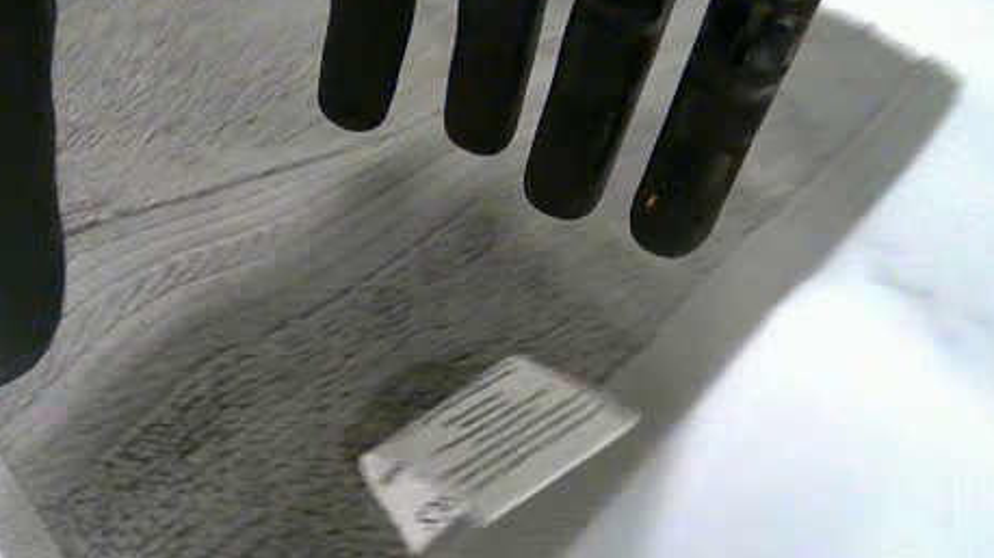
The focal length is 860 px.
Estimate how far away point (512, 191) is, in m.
0.239
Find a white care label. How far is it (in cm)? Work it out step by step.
Pixel: (520, 427)
Opposite edges: (459, 390), (531, 495)
Size in the image = √((531 - 459)² + (495 - 390)²) = 127 px
Physical size ≈ 2.7 cm
Distance = focal length · physical size / size in the image = 860 · 2.7 / 127 = 18.3 cm
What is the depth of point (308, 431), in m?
0.169
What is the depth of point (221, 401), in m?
0.169
